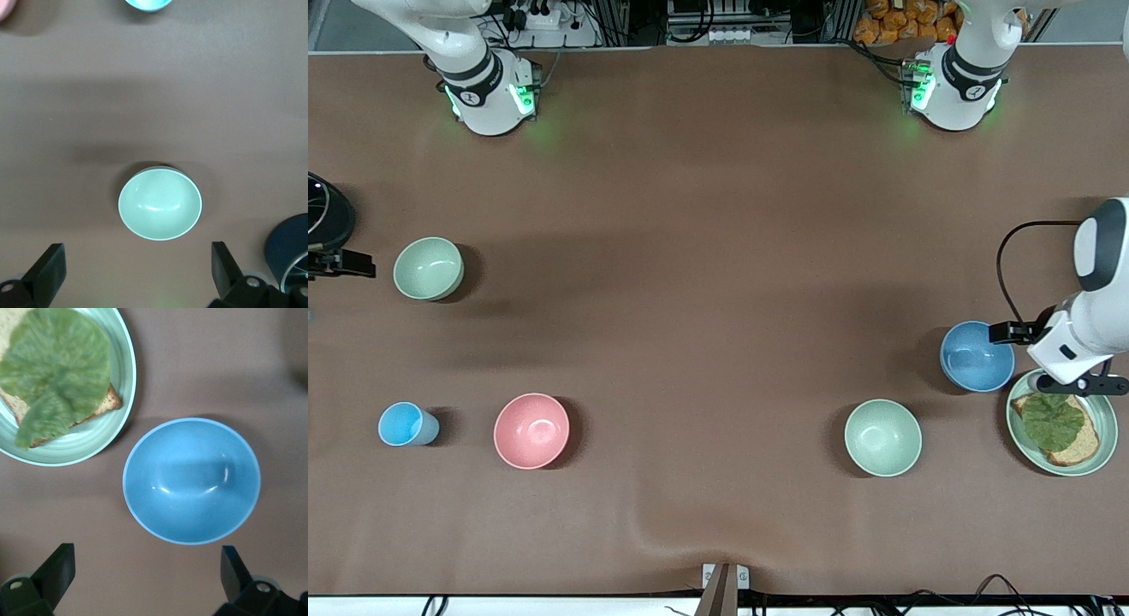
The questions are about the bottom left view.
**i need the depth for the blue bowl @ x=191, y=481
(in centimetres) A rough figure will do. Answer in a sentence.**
The blue bowl @ x=191, y=481 has a depth from the camera of 29 centimetres.

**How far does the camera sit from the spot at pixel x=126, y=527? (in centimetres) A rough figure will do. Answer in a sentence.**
Relative to the camera, the spot at pixel x=126, y=527 sits at a depth of 33 centimetres.

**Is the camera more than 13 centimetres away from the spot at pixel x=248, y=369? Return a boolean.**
True

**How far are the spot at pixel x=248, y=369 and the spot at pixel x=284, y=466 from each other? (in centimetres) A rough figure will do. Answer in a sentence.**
A string stretched from the spot at pixel x=248, y=369 to the spot at pixel x=284, y=466 would measure 12 centimetres.

